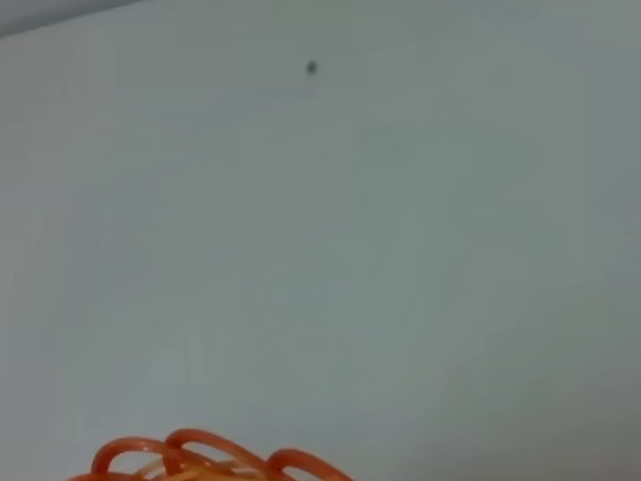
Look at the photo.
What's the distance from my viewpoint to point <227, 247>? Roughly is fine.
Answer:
Approximately 47 cm
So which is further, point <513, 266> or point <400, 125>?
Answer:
Point <400, 125>
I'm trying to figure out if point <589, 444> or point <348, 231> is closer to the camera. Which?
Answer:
Point <589, 444>
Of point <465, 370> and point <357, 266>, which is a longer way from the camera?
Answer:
Point <357, 266>
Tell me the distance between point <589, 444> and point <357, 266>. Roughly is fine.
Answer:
Approximately 12 cm
